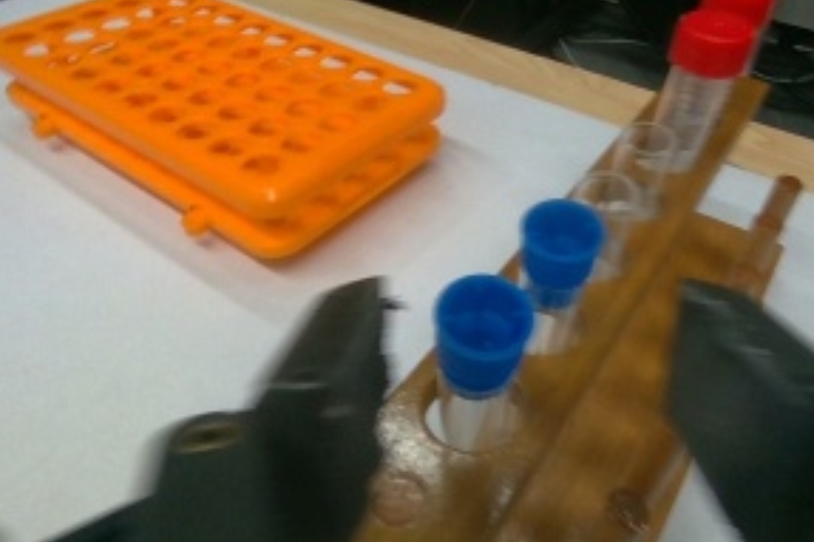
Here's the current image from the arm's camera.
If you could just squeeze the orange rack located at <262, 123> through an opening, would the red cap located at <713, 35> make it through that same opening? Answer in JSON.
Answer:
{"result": "yes"}
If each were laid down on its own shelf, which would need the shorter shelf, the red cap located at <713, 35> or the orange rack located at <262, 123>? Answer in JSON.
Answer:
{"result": "the red cap"}
